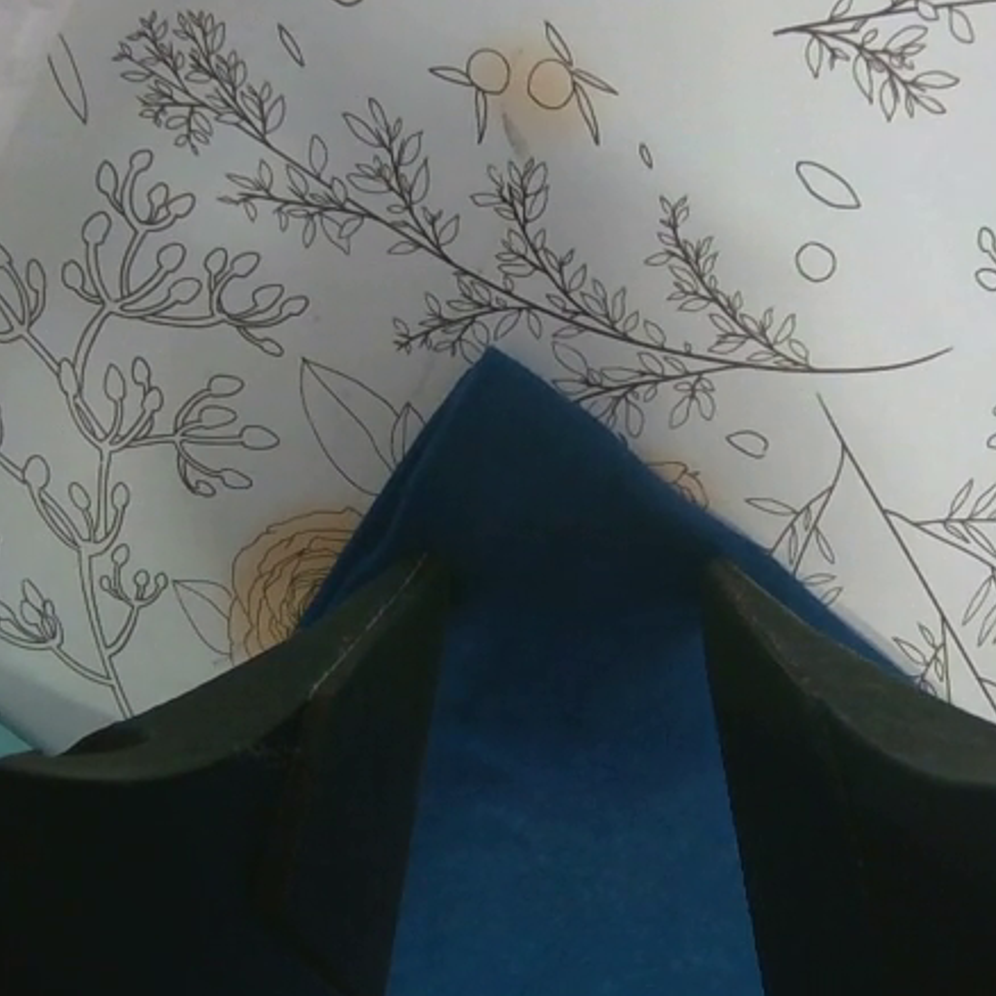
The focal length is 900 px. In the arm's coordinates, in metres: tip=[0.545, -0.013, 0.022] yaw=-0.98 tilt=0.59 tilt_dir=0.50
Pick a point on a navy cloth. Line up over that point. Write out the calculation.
Navy cloth: at (574, 881)
Going straight down, the gripper lands at: (564, 575)
Gap right in the picture ≈ 0.002 m
Gap up in the picture ≈ -0.064 m
Picture right, in the arm's axes = (cos(yaw), sin(yaw)) = (cos(-0.98), sin(-0.98)) = (0.557, -0.830)
Picture up, in the arm's axes = (-sin(yaw), cos(yaw)) = (0.830, 0.557)
Move = gap right × picture right + gap up × picture up = 0.002 × (0.557, -0.830) + (-0.064) × (0.830, 0.557) = (-0.052, -0.037) m
Target = tip + move = (0.545, -0.013) + (-0.052, -0.037) = (0.493, -0.050) m
Length of the move = √((-0.052)² + (-0.037)²) = 0.064 m
Lined up already (within 0.02 m)? 0.064 ≥ 0.02, so no
